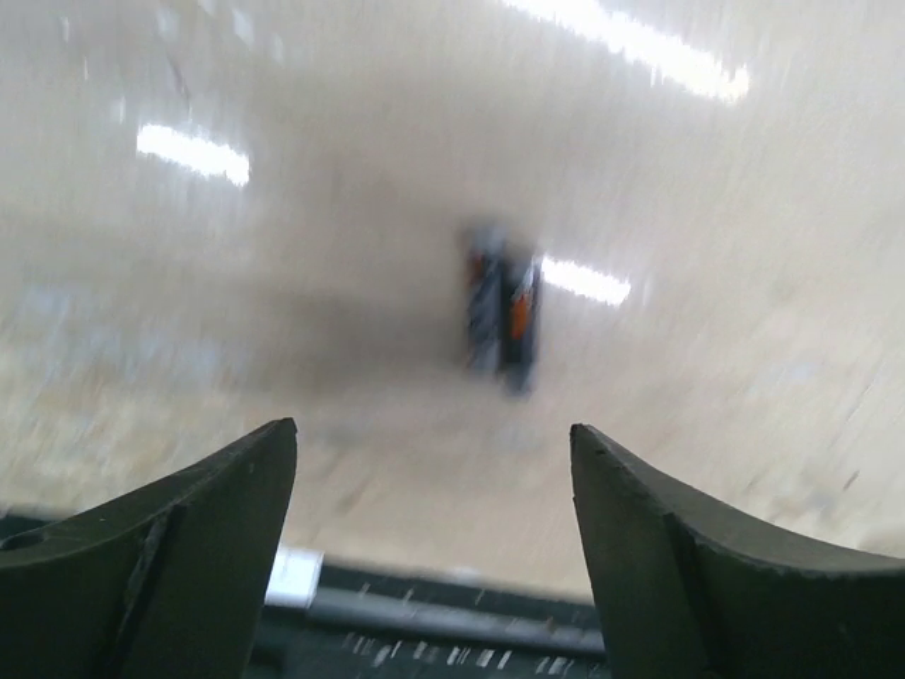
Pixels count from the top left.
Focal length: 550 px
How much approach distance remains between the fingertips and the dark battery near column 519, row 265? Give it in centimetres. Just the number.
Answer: 4
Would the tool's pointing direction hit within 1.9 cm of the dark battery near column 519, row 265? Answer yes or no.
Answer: No.
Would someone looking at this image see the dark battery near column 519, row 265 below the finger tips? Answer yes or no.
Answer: No.
